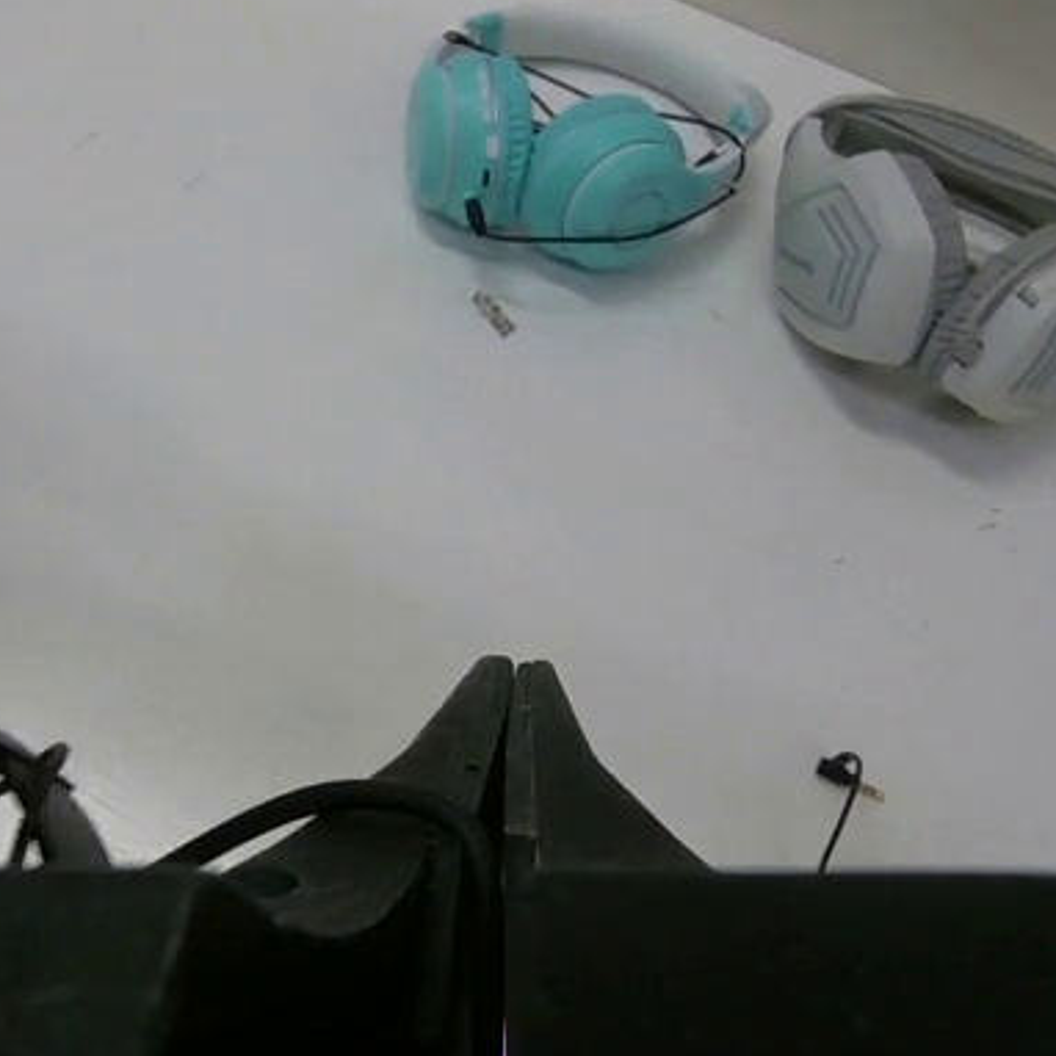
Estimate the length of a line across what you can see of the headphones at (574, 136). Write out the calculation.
Real span ~ 16.9 cm
Endpoints: (412, 88), (733, 184)
Span in the image = sqrt((733 - 412)**2 + (184 - 88)**2) = 335 px
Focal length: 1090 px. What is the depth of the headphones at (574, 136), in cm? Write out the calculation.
Depth = focal length * real span / span in the image = 1090 * 16.9 / 335 = 55.0 cm
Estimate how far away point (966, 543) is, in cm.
50.0
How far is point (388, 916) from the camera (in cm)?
6.2
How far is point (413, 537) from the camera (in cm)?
46.4
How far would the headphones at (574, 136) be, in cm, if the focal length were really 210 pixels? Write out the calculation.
Depth = focal length * real span / span in the image = 210 * 16.9 / 335 = 10.6 cm
